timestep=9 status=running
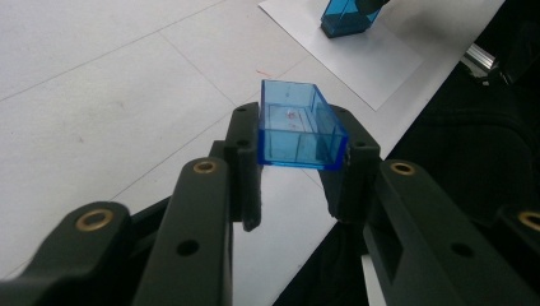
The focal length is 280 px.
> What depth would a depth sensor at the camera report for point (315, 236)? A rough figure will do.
7in
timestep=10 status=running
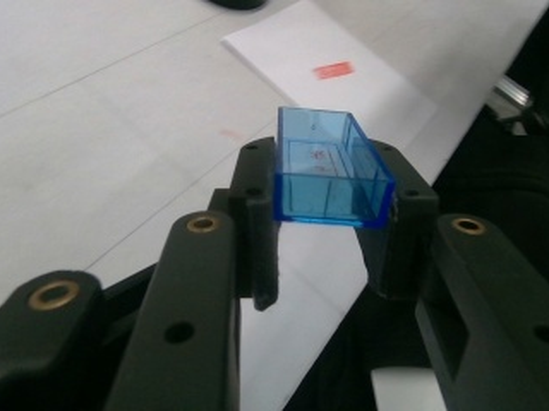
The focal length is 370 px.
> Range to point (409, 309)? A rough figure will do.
9in
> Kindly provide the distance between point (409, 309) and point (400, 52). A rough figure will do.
9in
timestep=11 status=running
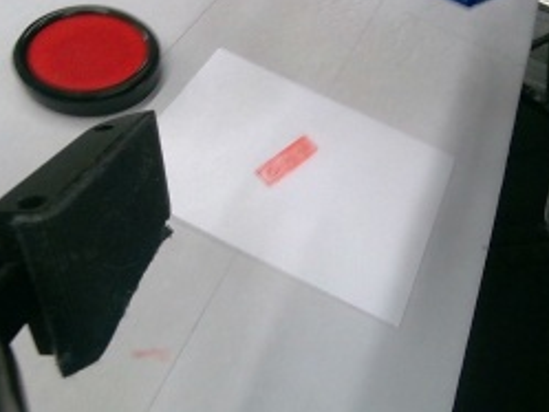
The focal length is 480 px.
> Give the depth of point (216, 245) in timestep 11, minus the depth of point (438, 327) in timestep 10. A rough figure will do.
5in
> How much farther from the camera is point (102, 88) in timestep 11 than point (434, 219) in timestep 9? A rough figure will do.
7in
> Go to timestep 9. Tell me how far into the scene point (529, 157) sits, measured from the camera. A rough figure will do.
9in
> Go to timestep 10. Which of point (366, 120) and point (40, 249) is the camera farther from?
point (366, 120)
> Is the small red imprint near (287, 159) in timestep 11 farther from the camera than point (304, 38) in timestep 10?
no
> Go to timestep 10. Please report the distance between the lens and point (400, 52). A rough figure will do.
13in
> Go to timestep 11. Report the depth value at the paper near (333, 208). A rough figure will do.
9in
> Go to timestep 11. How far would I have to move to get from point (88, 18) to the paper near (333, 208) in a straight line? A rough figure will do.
7in
